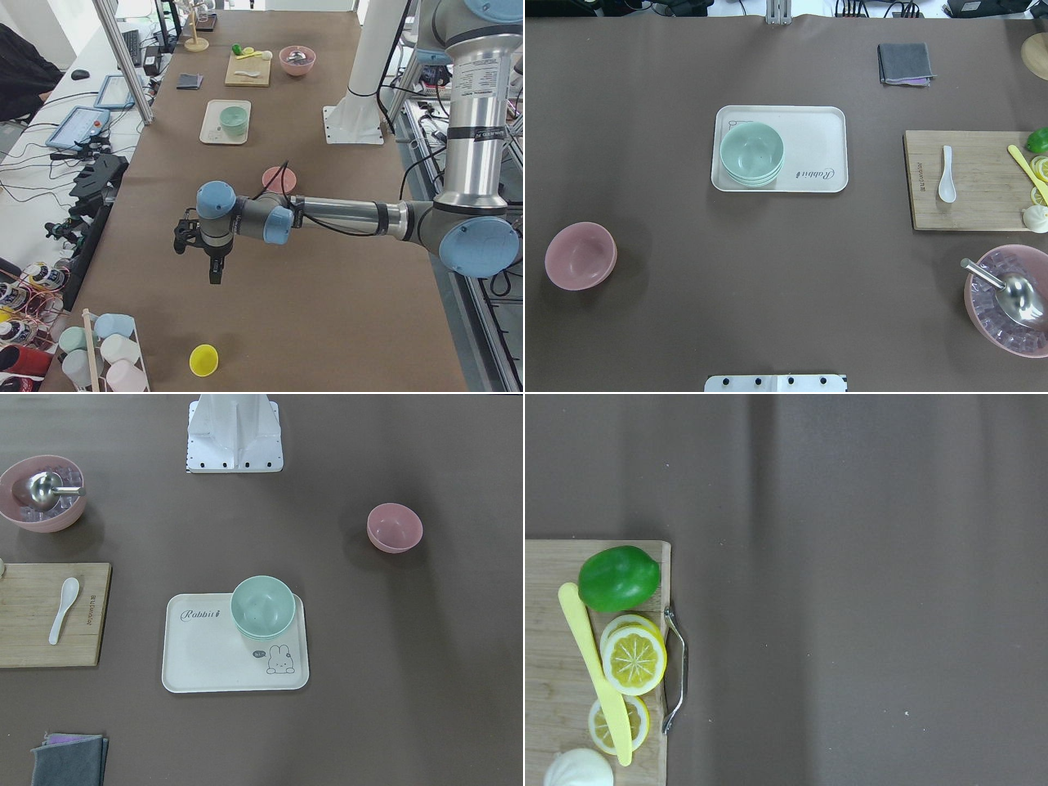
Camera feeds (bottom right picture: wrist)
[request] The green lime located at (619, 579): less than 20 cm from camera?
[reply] no
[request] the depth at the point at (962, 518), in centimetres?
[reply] 32.2 cm
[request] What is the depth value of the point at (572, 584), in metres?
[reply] 0.346 m
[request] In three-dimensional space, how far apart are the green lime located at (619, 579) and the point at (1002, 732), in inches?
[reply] 13.4 in
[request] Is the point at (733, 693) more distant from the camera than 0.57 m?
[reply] no
